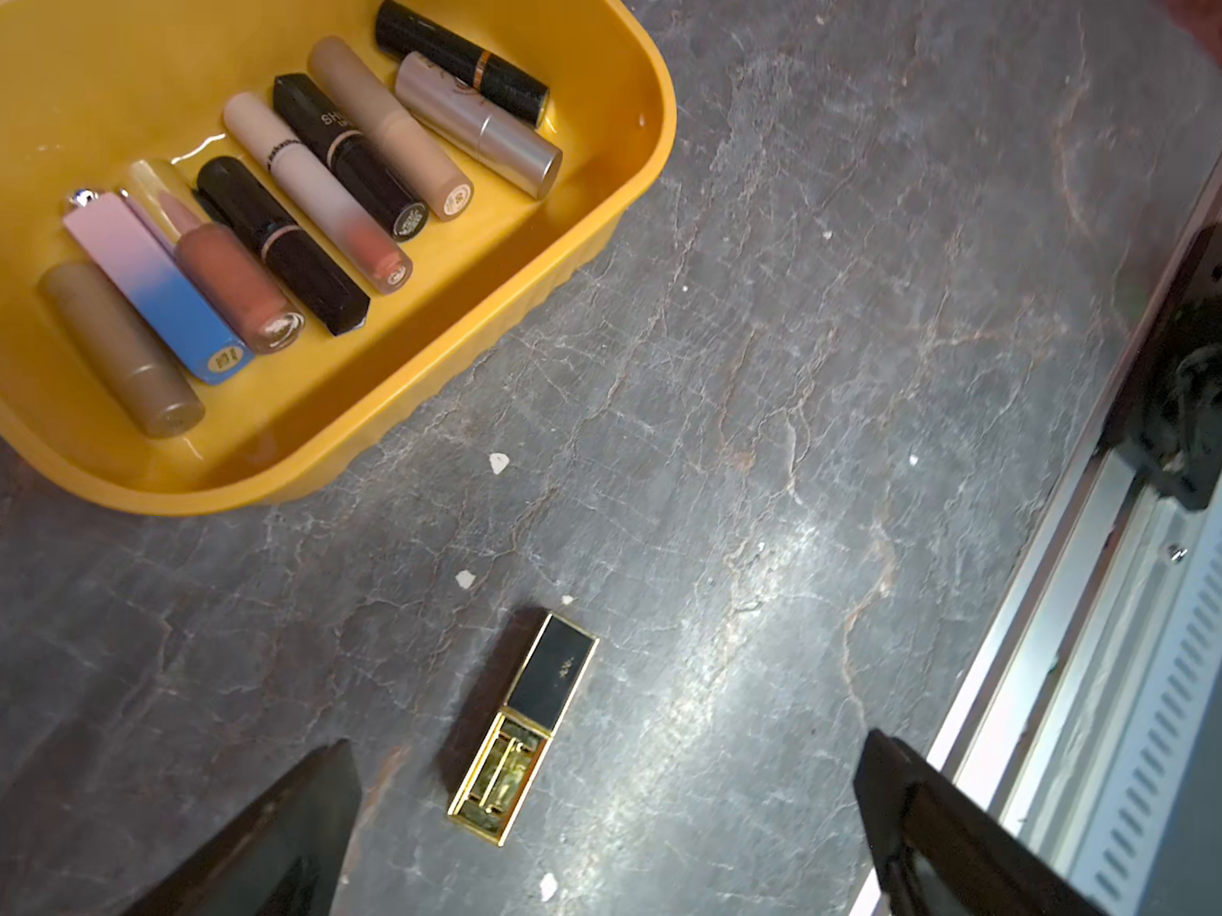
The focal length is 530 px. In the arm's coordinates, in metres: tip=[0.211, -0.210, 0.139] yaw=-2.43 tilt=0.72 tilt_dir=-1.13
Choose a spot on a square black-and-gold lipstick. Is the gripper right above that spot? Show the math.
Square black-and-gold lipstick: at (524, 726)
Spot straight below the gripper: (542, 678)
Error right in the picture ≈ -0.007 m
Error up in the picture ≈ -0.015 m
Picture right, in the arm's axes = (cos(yaw), sin(yaw)) = (cos(-2.43), sin(-2.43)) = (-0.757, -0.653)
Picture up, in the arm's axes = (-sin(yaw), cos(yaw)) = (0.653, -0.757)
Move = error right * picture right + error up * picture up = -0.007 * (-0.757, -0.653) + (-0.015) * (0.653, -0.757) = (-0.004, 0.016) m
Target = tip + move = (0.211, -0.210) + (-0.004, 0.016) = (0.207, -0.194) m
Distance to move = sqrt((-0.004)^2 + 0.016^2) = 0.016 m
Lined up (within 0.02 m)? 0.016 < 0.02, so yes
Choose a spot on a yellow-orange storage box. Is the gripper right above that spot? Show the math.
Yellow-orange storage box: at (430, 368)
Spot straight below the gripper: (542, 678)
Error right in the picture ≈ -0.042 m
Error up in the picture ≈ 0.095 m
Picture right, in the arm's axes = (cos(yaw), sin(yaw)) = (cos(-2.43), sin(-2.43)) = (-0.757, -0.653)
Picture up, in the arm's axes = (-sin(yaw), cos(yaw)) = (0.653, -0.757)
Move = error right * picture right + error up * picture up = -0.042 * (-0.757, -0.653) + 0.095 * (0.653, -0.757) = (0.094, -0.044) m
Target = tip + move = (0.211, -0.210) + (0.094, -0.044) = (0.305, -0.254) m
Distance to move = sqrt(0.094^2 + (-0.044)^2) = 0.104 m
Lined up (within 0.02 m)? 0.104 >= 0.02, so no
